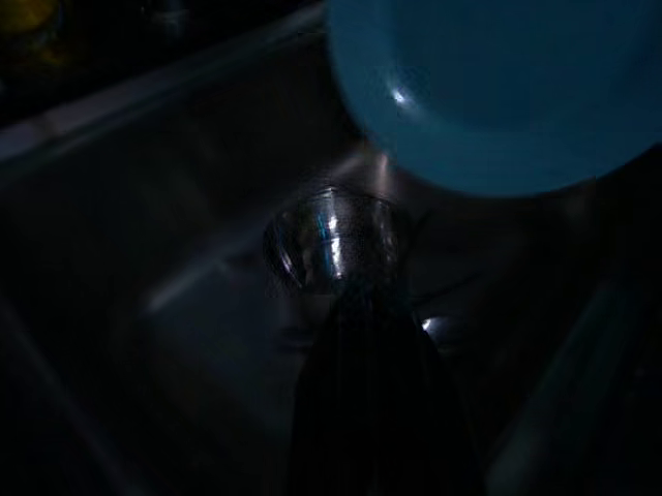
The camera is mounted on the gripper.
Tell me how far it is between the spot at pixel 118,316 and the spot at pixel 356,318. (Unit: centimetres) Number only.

34.4

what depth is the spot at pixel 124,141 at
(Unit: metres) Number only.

0.342

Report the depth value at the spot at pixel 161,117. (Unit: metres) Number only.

0.360

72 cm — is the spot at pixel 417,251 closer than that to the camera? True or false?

True.

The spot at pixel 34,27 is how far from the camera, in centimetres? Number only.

33.5

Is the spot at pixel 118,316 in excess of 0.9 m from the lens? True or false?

False.

